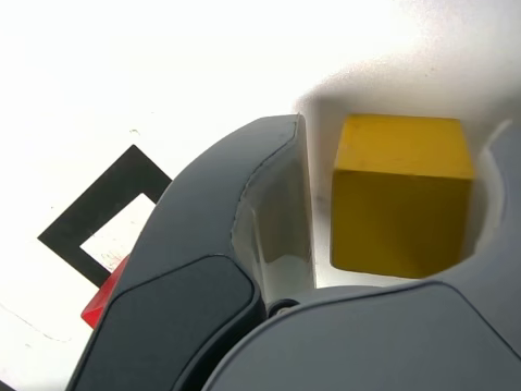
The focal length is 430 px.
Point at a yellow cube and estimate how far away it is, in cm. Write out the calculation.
Pixel: (404, 169)
Endpoints: (333, 193), (468, 200)
Size in pixels = sqrt((468 - 333)^2 + (200 - 193)^2) = 135 px
Physical size ≈ 3.7 cm
Depth = focal length * physical size / size in pixels = 430 * 3.7 / 135 = 11.8 cm
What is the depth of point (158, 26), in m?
0.16
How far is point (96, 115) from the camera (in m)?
0.18
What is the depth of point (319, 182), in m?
0.18
